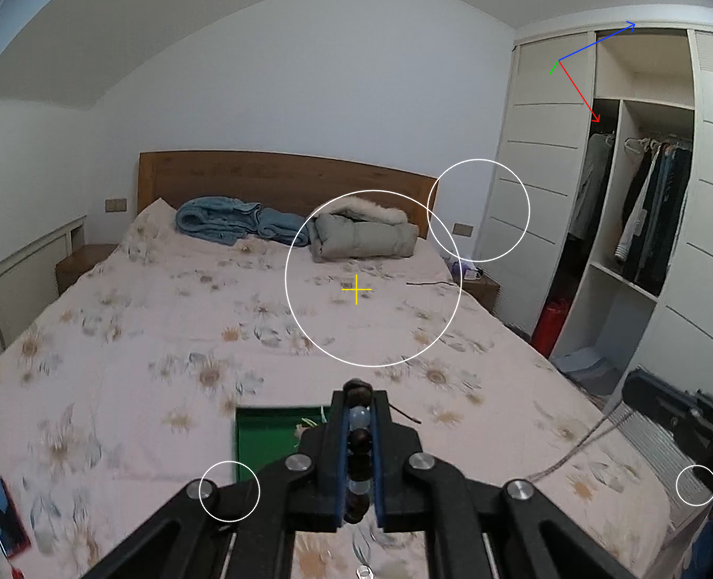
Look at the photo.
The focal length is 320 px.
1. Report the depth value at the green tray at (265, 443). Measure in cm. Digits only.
52.4
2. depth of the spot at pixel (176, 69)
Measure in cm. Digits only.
136.5
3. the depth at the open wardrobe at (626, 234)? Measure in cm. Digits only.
115.7
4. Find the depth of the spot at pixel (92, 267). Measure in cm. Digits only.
136.3
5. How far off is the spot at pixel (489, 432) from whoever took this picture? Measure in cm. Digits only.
62.9
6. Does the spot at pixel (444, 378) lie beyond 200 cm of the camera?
no
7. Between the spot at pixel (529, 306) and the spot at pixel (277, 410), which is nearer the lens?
spot at pixel (277, 410)
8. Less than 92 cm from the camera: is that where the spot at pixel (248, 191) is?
no
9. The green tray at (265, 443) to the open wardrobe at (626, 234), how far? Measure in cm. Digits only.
172.4
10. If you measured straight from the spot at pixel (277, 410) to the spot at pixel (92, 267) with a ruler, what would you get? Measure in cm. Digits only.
159.3
